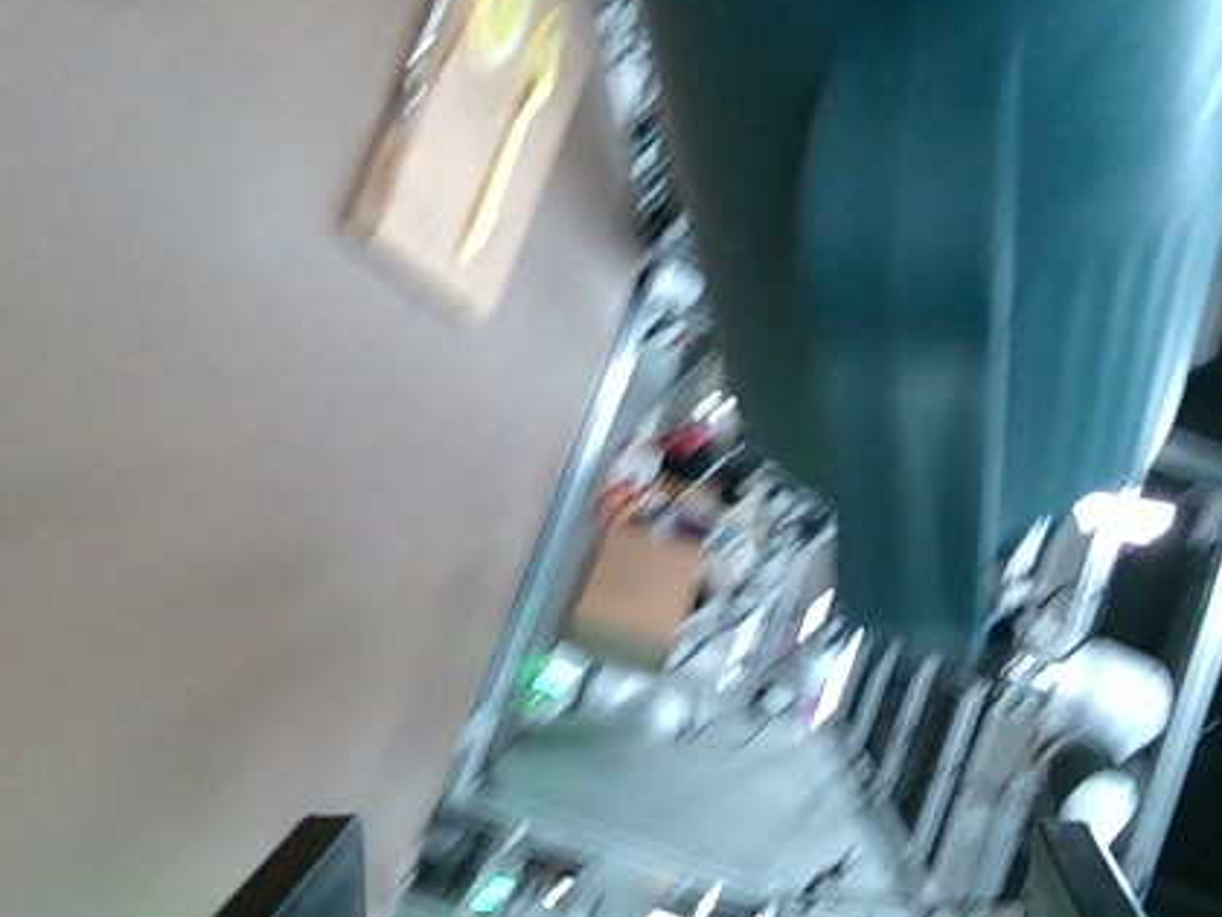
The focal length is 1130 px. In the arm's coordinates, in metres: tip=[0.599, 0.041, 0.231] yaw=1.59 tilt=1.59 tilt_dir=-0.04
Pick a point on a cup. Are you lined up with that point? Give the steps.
Cup: pixel (958, 193)
Going straight down, the gripper lands: left of the picture
Offset right in the picture ~ 0.099 m
Offset up in the picture ~ -0.001 m
Picture right, in the arm's axes = (cos(yaw), sin(yaw)) = (cos(1.59), sin(1.59)) = (-0.019, 1.000)
Picture up, in the arm's axes = (-sin(yaw), cos(yaw)) = (-1.000, -0.019)
Move = offset right * picture right + offset up * picture up = 0.099 * (-0.019, 1.000) + (-0.001) * (-1.000, -0.019) = (-0.001, 0.099) m
New position = tip + move = (0.599, 0.041) + (-0.001, 0.099) = (0.598, 0.140) m
Distance to move = sqrt((-0.001)**2 + 0.099**2) = 0.099 m
Lined up (within 0.02 m)? 0.099 >= 0.02, so no
